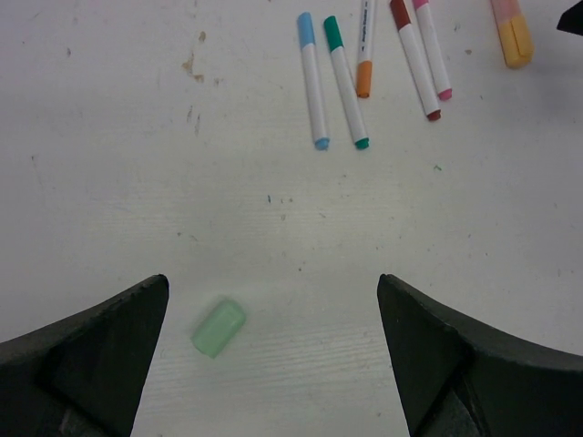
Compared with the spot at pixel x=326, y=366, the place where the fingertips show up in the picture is higher.
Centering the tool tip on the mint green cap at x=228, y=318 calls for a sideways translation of 4.4 cm left.
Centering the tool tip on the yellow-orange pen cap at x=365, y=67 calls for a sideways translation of 7.1 cm right.
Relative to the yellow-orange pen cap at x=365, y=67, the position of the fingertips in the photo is lower.
